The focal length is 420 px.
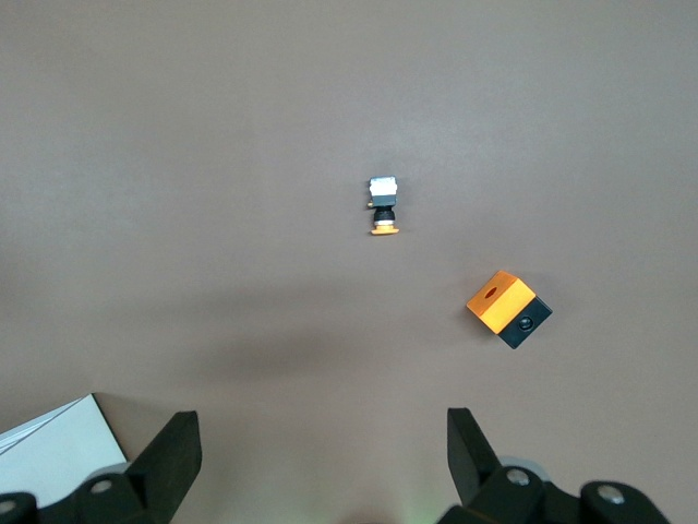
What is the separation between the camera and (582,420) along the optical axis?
2.083ft

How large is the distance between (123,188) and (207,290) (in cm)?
18.9

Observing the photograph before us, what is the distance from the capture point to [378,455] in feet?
2.138

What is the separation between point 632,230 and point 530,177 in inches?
6.52

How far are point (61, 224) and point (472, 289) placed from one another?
0.608 m

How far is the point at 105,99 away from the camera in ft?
1.926

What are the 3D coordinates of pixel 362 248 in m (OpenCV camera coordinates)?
(0.016, -0.022, 0.607)

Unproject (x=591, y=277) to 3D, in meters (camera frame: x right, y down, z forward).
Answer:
(0.346, 0.020, 0.605)

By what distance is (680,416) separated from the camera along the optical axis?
0.630m

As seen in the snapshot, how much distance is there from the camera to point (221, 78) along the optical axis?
1.899ft

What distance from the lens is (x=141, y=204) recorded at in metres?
0.606

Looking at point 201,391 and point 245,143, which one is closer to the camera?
point 245,143

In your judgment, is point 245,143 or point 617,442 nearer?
point 245,143

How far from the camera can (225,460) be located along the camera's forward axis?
658mm

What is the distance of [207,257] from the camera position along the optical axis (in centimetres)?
61.4

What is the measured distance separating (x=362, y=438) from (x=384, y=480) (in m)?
0.080

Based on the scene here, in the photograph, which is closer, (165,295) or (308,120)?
(308,120)
